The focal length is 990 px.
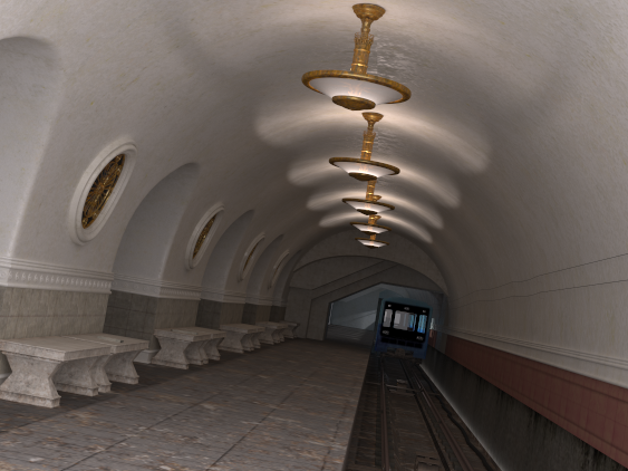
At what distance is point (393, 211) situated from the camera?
2618 centimetres

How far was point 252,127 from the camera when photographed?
13433 millimetres

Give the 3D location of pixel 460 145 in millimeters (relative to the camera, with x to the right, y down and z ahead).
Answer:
(2023, -1246, 13757)

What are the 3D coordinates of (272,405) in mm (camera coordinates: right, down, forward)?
(-489, 2006, 11702)

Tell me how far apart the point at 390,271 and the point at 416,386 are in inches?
167

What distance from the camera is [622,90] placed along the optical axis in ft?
24.2

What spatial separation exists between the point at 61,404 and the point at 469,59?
5044mm

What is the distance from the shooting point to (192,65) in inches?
384

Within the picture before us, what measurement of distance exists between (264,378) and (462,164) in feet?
14.5

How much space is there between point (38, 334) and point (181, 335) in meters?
5.03

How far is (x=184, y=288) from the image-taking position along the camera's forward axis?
16.3 meters

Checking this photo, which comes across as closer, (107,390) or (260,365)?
(107,390)

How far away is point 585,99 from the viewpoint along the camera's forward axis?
27.1ft

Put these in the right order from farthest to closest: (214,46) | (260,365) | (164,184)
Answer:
1. (260,365)
2. (164,184)
3. (214,46)

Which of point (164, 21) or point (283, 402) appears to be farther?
point (283, 402)

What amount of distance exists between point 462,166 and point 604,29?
323 inches

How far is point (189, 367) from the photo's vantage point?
14929mm

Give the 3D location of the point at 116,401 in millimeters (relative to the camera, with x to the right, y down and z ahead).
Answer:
(-1948, 1633, 9736)

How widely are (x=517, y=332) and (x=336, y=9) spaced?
29.9 ft

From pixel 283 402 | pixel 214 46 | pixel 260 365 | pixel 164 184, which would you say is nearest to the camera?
pixel 214 46

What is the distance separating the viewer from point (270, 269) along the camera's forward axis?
27177mm

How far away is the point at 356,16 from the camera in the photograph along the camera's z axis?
9.33 metres
